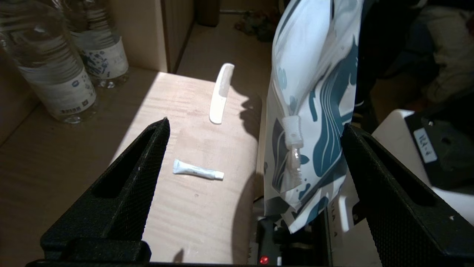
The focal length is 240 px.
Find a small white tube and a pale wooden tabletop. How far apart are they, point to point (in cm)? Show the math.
Small white tube: pixel (198, 170), depth ≈ 33.7 cm
Pale wooden tabletop: pixel (177, 207), depth ≈ 31.1 cm
Difference across the image ≈ 5.1 cm
Depth difference = 33.7 − 31.1 = 2.6 cm
Distance = √(difference across the image² + depth difference²) = √(5.1² + 2.6²) = 5.7 cm
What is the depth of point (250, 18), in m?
2.00
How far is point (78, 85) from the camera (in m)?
0.32
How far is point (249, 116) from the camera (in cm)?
43.0
